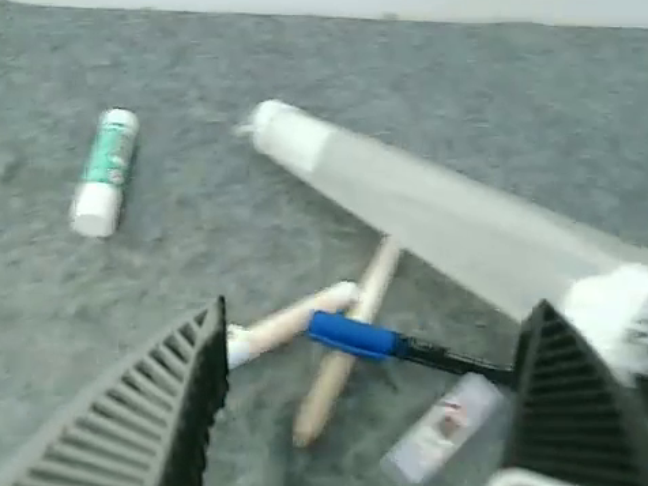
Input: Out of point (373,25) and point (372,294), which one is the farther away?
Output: point (373,25)
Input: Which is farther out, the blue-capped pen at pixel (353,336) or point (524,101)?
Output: point (524,101)
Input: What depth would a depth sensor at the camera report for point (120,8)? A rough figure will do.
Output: 402 mm
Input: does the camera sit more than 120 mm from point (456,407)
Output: yes
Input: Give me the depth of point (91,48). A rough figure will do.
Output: 349 mm
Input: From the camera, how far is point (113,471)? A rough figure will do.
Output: 83 mm
